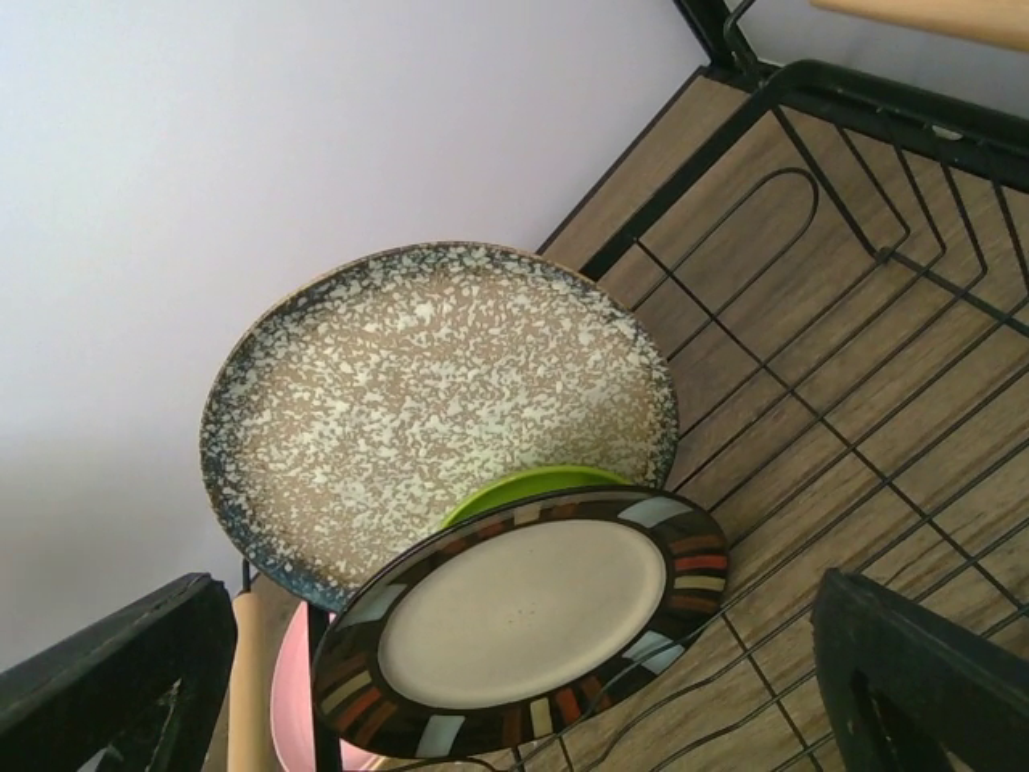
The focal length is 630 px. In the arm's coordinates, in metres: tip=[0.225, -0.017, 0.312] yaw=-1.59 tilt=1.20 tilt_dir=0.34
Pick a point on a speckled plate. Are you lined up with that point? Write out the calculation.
Speckled plate: pixel (434, 370)
Going straight down, the gripper lands at: (977, 762)
Error right in the picture ≈ -0.157 m
Error up in the picture ≈ 0.181 m
Picture right, in the arm's axes = (cos(yaw), sin(yaw)) = (cos(-1.59), sin(-1.59)) = (-0.019, -1.000)
Picture up, in the arm's axes = (-sin(yaw), cos(yaw)) = (1.000, -0.019)
Move = error right * picture right + error up * picture up = -0.157 * (-0.019, -1.000) + 0.181 * (1.000, -0.019) = (0.184, 0.154) m
Target = tip + move = (0.225, -0.017) + (0.184, 0.154) = (0.409, 0.137) m
Length of the move = sqrt(0.184^2 + 0.154^2) = 0.240 m
Lined up (within 0.02 m)? 0.240 >= 0.02, so no
